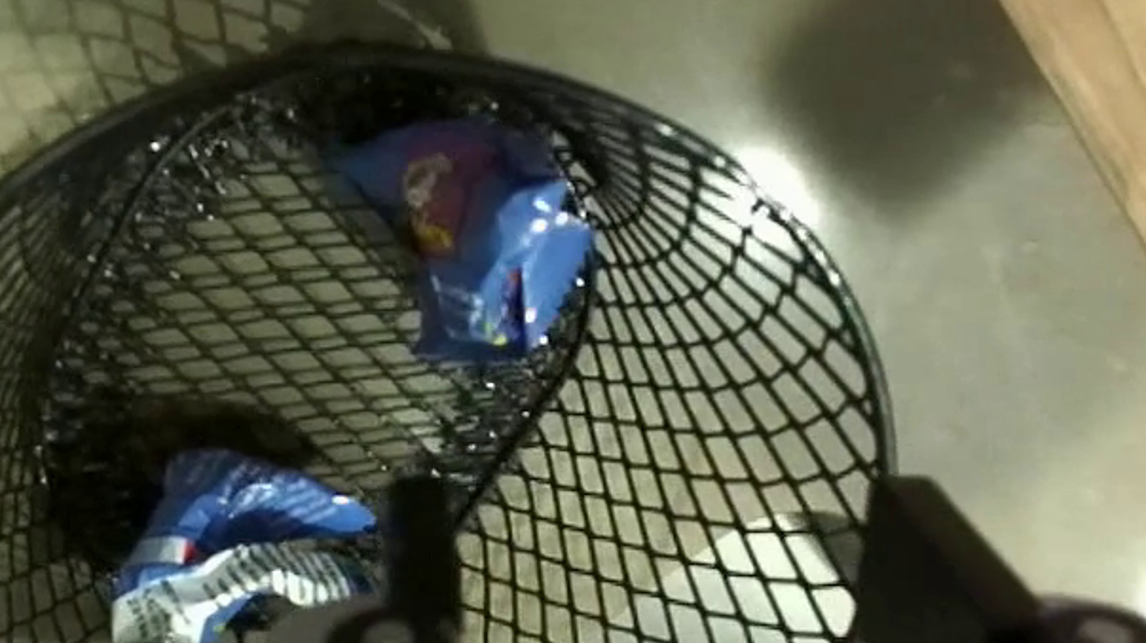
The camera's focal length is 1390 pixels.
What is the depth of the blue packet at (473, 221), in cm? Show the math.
Actual size ≈ 5.2 cm
Edge pixels: (430, 122), (529, 349)
Size in the image = √((529 - 430)² + (349 - 122)²) = 248 px
Distance from the camera = focal length · actual size / size in the image = 1390 · 5.2 / 248 = 29.1 cm
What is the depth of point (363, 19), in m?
0.28
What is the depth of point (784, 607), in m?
0.37
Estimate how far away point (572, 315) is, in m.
0.32
